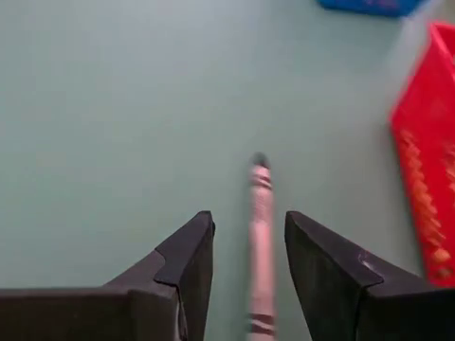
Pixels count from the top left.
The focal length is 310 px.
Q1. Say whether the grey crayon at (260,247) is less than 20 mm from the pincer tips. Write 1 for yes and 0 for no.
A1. 0

